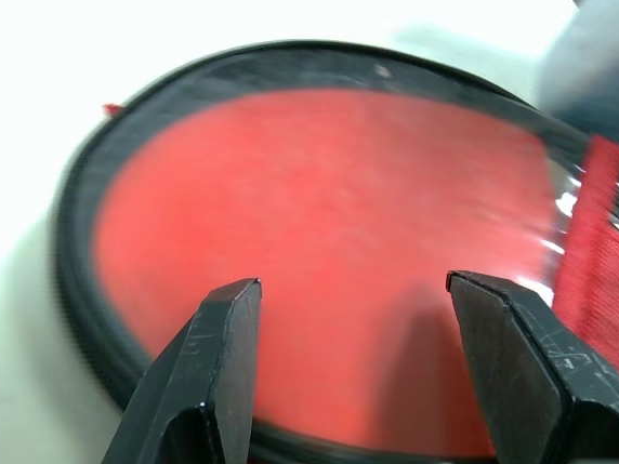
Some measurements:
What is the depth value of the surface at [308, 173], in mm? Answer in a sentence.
The surface at [308, 173] sits 147 mm from the camera.

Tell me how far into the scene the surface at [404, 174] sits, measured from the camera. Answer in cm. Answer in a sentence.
From the viewpoint of this photo, the surface at [404, 174] is 15.1 cm away.

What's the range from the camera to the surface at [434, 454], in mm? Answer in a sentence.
The range from the camera to the surface at [434, 454] is 88 mm.

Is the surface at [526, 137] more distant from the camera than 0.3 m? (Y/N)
N

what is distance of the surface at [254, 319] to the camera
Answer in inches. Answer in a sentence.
The camera is separated from the surface at [254, 319] by 3.7 in.

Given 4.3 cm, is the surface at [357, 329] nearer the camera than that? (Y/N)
N

